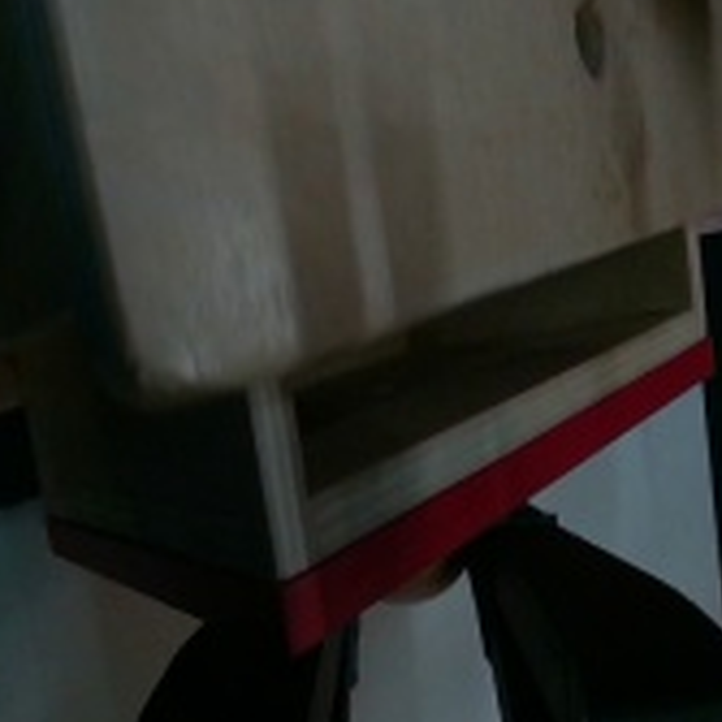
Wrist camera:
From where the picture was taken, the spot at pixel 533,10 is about 0.093 metres away.
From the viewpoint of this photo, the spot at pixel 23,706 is 0.135 metres away.
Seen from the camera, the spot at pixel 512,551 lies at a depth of 0.105 metres.
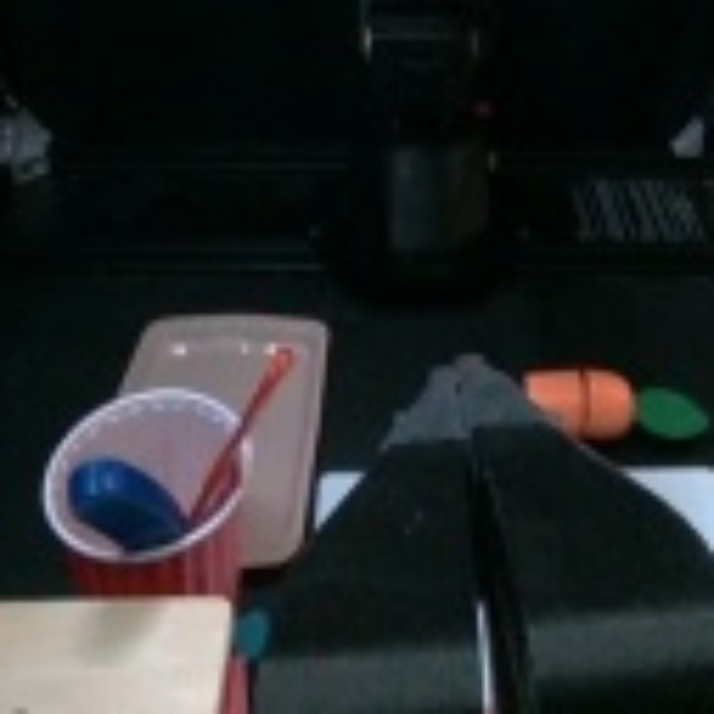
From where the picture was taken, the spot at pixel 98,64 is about 0.895 metres away.
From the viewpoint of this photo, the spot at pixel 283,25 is 0.863 metres away.
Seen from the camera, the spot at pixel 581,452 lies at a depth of 0.107 metres.
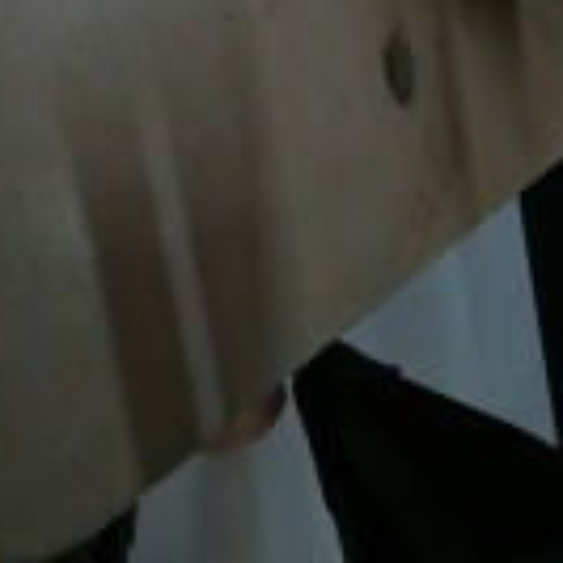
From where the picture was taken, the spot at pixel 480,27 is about 0.119 metres away.
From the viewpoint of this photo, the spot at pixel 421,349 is 0.278 metres away.
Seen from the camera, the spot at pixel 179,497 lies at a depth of 0.186 metres.
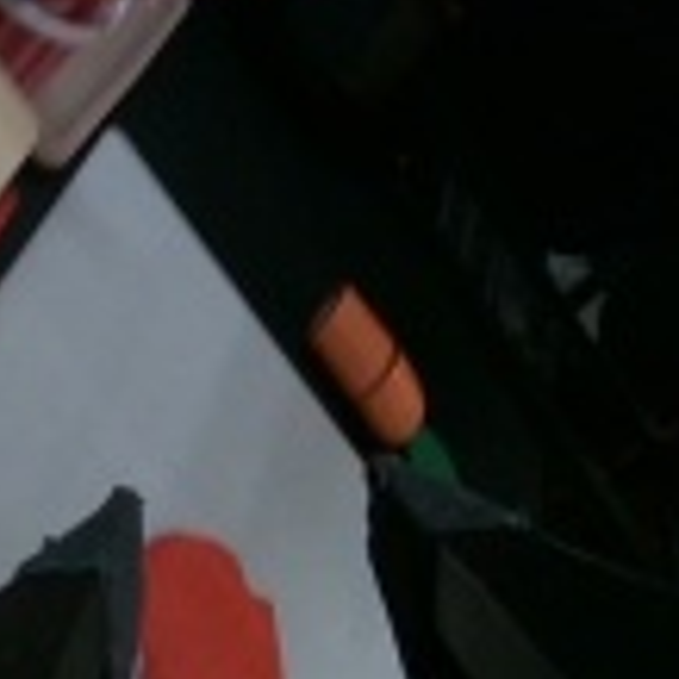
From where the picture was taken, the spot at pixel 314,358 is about 0.537 metres away.
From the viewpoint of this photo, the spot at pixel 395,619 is 0.137 metres away.
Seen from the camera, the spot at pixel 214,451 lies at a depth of 0.439 metres.
